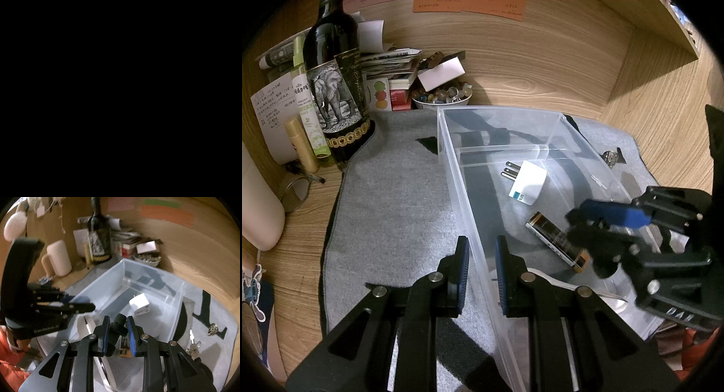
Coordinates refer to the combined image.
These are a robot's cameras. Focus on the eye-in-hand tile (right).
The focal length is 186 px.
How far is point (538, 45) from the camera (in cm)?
27.9
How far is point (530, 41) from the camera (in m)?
0.272
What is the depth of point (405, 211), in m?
0.180
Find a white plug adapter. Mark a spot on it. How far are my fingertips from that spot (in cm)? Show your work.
Where the fingertips would meet: at (481, 244), depth ≈ 13.1 cm
White plug adapter: at (527, 183), depth ≈ 18.2 cm
Forward = object depth - fingertip depth = 18.2 - 13.1 = 5.1 cm
Right of the fingertips ≈ 4.5 cm
Down from the fingertips ≈ -4.8 cm
Distance = √(forward² + right² + down²) = √(5.1² + 4.5² + (-4.8)²) = 8.3 cm
